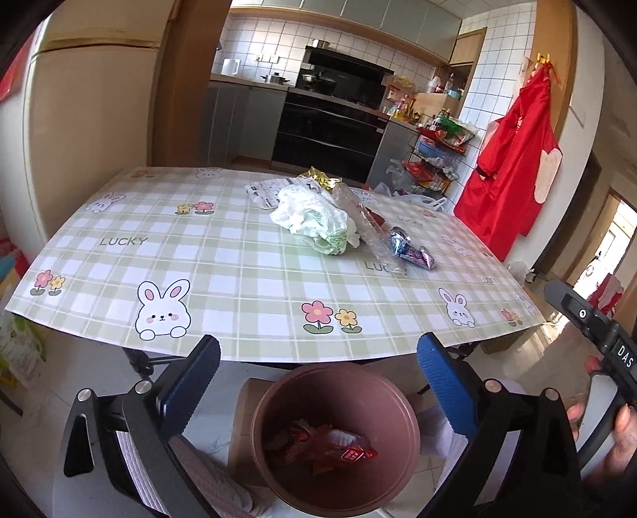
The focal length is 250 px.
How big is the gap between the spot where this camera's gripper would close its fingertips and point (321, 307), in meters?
0.195

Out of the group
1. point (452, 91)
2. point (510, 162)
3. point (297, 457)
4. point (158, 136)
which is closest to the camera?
point (297, 457)

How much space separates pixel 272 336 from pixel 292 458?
1.155 ft

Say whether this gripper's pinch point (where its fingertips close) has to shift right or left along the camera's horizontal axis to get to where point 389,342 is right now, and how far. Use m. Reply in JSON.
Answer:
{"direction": "right", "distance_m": 0.097}

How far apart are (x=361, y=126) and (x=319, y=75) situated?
0.648 m

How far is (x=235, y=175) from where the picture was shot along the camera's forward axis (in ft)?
1.982

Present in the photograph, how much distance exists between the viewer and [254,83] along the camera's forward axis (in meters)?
1.564

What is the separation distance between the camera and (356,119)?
1.841 meters

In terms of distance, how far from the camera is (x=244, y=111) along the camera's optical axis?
5.637 feet

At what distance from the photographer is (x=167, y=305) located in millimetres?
255

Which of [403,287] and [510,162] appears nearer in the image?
[403,287]

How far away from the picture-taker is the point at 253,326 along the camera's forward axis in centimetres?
27.1

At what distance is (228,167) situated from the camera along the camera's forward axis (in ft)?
6.006

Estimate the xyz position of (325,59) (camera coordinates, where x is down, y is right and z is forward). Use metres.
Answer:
(-2.036, 0.093, 1.792)

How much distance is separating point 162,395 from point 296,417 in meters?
0.490

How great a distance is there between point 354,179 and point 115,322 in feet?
7.432

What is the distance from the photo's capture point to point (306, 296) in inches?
13.12

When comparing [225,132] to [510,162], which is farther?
[225,132]

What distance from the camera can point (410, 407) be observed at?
341 mm

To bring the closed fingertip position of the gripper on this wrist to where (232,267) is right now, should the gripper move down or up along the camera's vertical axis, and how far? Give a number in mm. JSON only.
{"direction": "up", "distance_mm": 32}

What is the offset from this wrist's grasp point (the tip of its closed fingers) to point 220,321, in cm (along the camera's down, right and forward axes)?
(3.1, -11.1, 13.3)

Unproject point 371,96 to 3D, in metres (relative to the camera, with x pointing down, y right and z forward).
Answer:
(-1.724, 0.565, 2.030)

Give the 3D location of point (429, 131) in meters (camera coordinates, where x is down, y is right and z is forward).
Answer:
(-0.947, 0.801, 1.418)

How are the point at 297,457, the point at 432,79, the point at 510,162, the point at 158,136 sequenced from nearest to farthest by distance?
the point at 297,457
the point at 158,136
the point at 510,162
the point at 432,79

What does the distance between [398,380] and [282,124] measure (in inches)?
81.27

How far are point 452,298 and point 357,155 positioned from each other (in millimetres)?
1949

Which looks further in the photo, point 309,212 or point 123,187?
point 123,187
